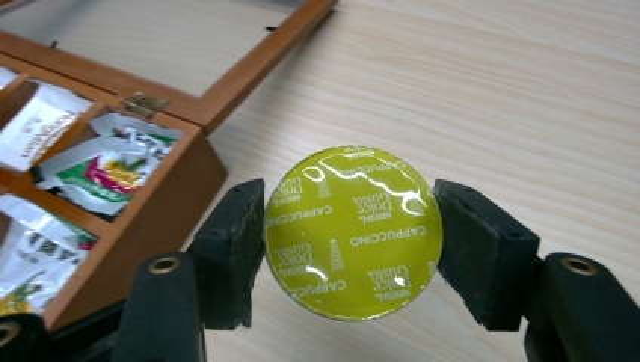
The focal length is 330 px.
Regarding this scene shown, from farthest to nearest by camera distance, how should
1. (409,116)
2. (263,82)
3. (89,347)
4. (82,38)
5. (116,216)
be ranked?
(82,38) → (263,82) → (409,116) → (116,216) → (89,347)

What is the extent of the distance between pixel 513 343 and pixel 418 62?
20.2cm

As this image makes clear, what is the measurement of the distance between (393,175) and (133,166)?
14.5cm

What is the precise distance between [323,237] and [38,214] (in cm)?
14.9

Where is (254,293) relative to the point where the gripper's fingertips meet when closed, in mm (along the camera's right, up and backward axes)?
(-45, -56, -70)

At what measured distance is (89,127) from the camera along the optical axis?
182 millimetres

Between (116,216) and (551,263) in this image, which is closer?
(551,263)

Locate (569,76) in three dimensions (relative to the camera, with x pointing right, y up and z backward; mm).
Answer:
(188, 79, -244)

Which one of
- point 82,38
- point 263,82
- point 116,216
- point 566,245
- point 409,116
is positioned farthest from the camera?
point 82,38

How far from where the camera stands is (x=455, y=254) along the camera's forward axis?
8.5 centimetres

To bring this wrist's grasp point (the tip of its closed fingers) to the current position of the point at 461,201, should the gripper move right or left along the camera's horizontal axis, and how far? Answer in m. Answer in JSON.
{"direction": "right", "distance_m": 0.027}

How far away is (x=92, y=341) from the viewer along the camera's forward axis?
0.208 ft

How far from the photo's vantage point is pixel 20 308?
0.464 feet

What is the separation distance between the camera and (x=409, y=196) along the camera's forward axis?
8.9cm

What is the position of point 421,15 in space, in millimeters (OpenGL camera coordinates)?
(91, 146, -288)

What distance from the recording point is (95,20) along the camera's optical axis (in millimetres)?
311

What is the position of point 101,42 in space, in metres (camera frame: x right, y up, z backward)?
(-0.197, 0.125, -0.295)

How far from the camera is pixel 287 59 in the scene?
271mm

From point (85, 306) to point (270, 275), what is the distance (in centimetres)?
8.7

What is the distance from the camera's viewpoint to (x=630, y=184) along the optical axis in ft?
0.654

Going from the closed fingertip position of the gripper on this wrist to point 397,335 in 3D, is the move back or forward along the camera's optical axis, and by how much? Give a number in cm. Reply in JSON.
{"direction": "forward", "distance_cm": 5.5}

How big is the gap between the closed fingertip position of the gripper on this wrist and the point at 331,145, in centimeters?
11.9

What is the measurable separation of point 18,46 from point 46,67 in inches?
1.57

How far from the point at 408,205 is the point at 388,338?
0.356 ft

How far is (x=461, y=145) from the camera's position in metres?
0.221

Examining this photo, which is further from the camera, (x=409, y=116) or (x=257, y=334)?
(x=409, y=116)

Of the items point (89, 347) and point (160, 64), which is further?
point (160, 64)
